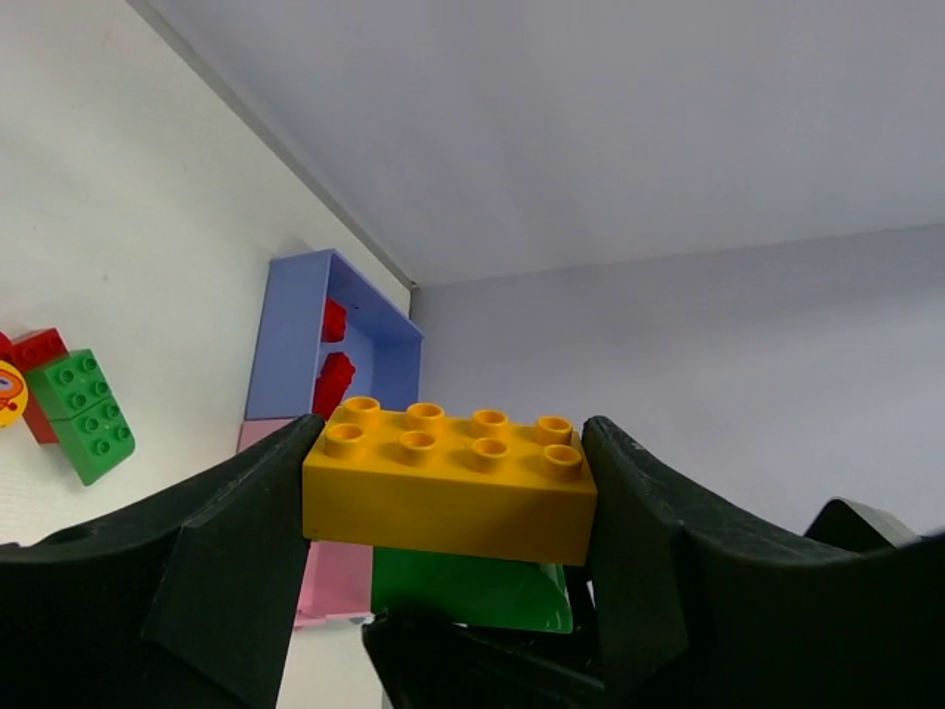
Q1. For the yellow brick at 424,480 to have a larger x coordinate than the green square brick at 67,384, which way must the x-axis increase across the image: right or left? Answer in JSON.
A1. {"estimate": "right"}

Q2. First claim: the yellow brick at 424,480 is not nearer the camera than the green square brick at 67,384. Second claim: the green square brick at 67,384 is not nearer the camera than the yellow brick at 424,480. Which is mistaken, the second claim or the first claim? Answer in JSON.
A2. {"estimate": "the first claim"}

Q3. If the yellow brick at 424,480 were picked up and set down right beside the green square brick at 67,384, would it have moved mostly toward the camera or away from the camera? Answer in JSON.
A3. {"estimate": "away from the camera"}

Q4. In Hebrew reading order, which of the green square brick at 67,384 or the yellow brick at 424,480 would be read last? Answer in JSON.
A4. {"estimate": "the green square brick"}

